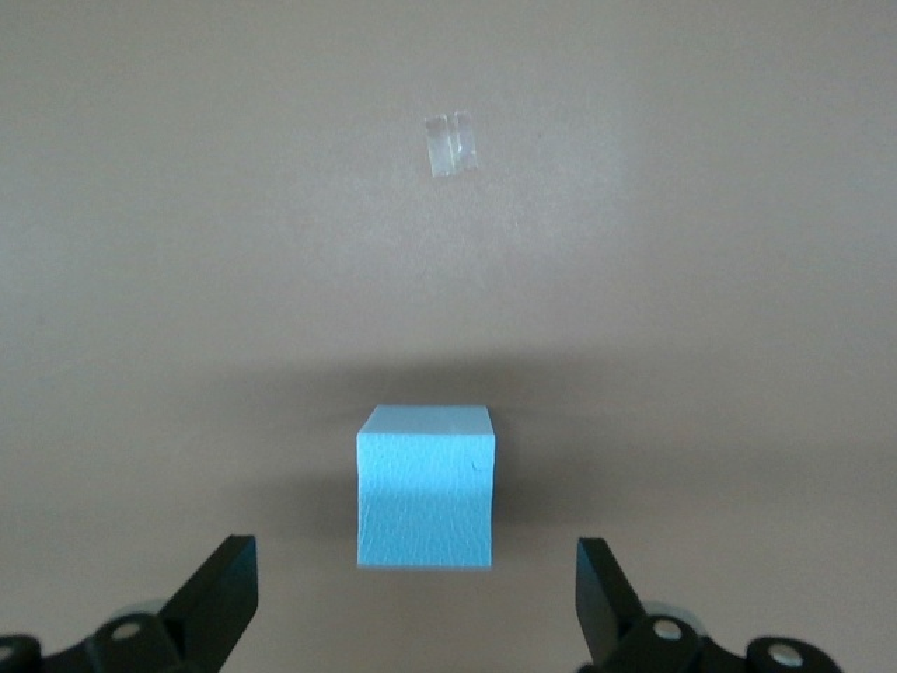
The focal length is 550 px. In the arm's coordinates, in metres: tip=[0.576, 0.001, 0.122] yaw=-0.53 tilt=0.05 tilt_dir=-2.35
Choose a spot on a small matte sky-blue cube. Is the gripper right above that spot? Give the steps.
Small matte sky-blue cube: at (425, 456)
Spot straight below the gripper: (426, 496)
Error right in the image ≈ -0.001 m
Error up in the image ≈ 0.015 m
Image right, in the arm's axes = (cos(yaw), sin(yaw)) = (cos(-0.53), sin(-0.53)) = (0.863, -0.506)
Image up, in the arm's axes = (-sin(yaw), cos(yaw)) = (0.506, 0.863)
Move = error right * image right + error up * image up = -0.001 * (0.863, -0.506) + 0.015 * (0.506, 0.863) = (0.007, 0.013) m
New position = tip + move = (0.576, 0.001) + (0.007, 0.013) = (0.583, 0.014) m
Length of the move = sqrt(0.007^2 + 0.013^2) = 0.015 m
Lined up (within 0.02 m)? 0.015 < 0.02, so yes
